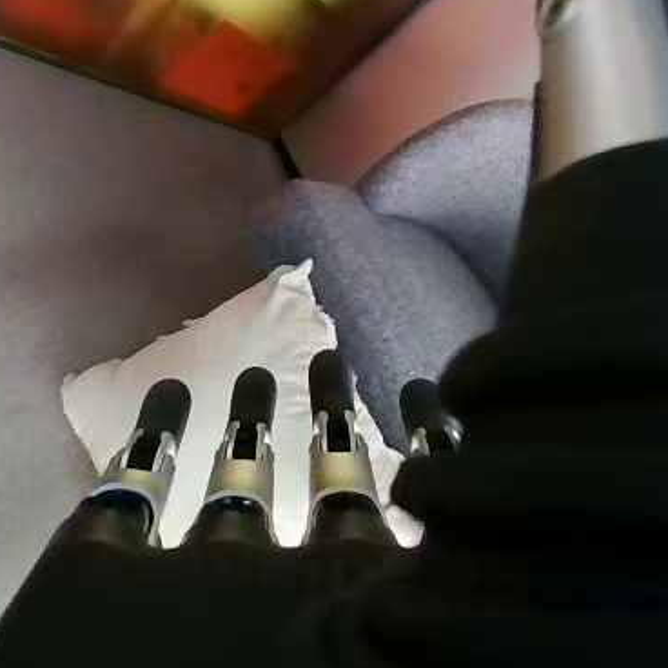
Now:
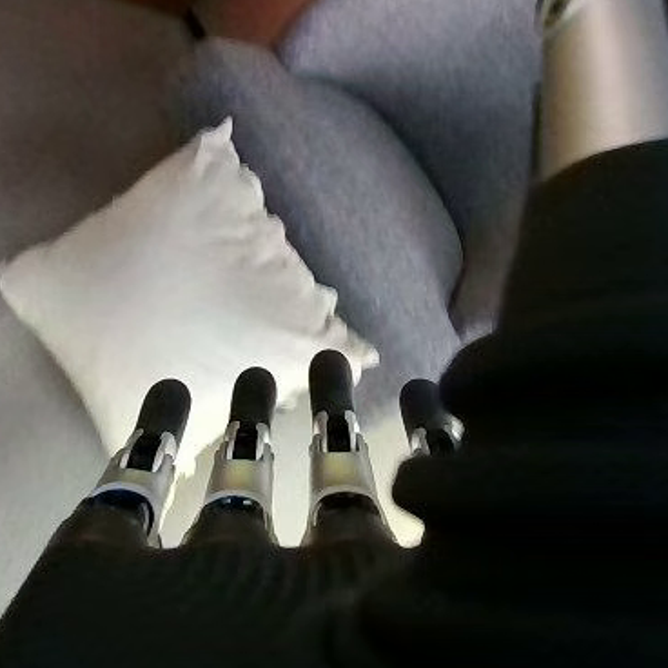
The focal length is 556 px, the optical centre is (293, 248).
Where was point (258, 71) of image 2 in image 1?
[342, 213]
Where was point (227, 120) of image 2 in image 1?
[307, 261]
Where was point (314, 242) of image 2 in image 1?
[386, 395]
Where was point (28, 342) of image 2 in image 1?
[79, 460]
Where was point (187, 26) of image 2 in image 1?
[275, 150]
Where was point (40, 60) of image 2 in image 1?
[138, 178]
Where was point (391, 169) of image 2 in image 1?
[469, 317]
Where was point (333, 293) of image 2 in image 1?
[401, 455]
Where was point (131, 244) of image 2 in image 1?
[197, 377]
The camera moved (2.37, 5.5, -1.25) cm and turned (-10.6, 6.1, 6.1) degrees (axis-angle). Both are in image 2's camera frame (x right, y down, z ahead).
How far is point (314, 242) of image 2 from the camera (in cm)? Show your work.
In image 1: (386, 395)
Lens distortion: small
With the camera's turn undone = (386, 395) rotated by (10.6, -6.1, -6.1) degrees = (333, 281)
Shift in y = 281 − 242 = 39 px
Pixels from centre = 281 − 248 = 33 px
Depth = (focal length × move down − pixels from centre × move ahead) ÷ shift = (556 × 5.5 − 33 × (-1.25)) ÷ 39 = (3058 − (-41.25)) ÷ 39 = 3099.25 ÷ 39 = 79.5 cm
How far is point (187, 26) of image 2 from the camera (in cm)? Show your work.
In image 1: (275, 150)
Lens distortion: small
With the camera's turn undone = (275, 150) rotated by (10.6, -6.1, -6.1) degrees = (196, 43)
Shift in y = 43 − 26 = 17 px
Pixels from centre = 43 − 248 = -205 px
Depth = (focal length × move down − pixels from centre × move ahead) ÷ shift = (556 × 5.5 − (-205) × (-1.25)) ÷ 17 = (3058 − 256.25) ÷ 17 = 2801.75 ÷ 17 = 164.8 cm
